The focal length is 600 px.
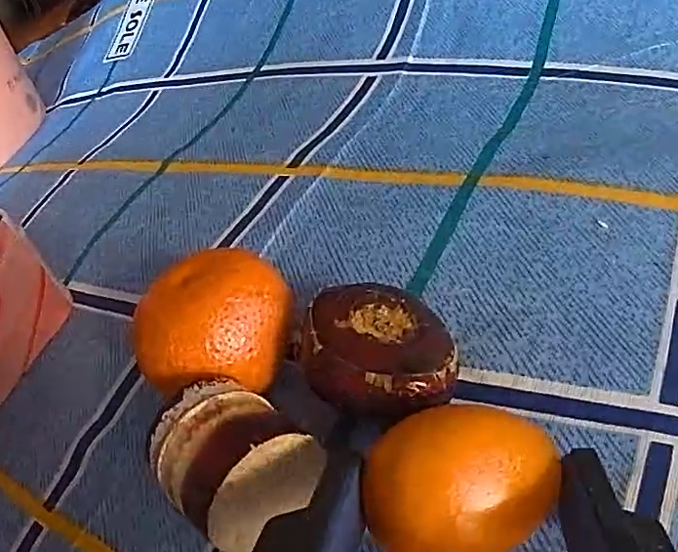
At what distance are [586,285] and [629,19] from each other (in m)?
0.149

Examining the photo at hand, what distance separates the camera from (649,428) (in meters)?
0.120

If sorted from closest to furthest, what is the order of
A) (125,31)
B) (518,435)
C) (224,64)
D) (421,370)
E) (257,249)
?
1. (518,435)
2. (421,370)
3. (257,249)
4. (224,64)
5. (125,31)

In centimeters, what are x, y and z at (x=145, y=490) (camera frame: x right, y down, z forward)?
(-5.5, 5.7, 15.2)

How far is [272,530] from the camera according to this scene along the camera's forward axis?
0.295 feet

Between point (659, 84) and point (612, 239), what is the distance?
95 mm

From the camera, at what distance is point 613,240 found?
0.163m

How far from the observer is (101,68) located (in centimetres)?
41.1

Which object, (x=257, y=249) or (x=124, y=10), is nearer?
(x=257, y=249)

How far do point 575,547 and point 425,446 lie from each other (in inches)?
1.29

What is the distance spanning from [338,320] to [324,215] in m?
0.079

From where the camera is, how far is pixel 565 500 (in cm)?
9.9

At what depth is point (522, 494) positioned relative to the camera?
99 mm

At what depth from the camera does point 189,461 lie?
11.8 centimetres

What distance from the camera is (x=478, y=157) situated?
209mm

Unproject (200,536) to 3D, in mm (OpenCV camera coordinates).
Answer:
(-37, 64, 138)

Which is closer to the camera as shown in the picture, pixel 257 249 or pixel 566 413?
pixel 566 413

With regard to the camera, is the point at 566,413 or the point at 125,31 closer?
the point at 566,413

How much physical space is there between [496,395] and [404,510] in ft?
0.164

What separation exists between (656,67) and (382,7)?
0.471 feet

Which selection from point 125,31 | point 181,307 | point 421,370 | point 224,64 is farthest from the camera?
point 125,31

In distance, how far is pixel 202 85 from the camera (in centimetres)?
33.5

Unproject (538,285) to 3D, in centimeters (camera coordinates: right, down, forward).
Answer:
(5.5, 0.3, 16.1)
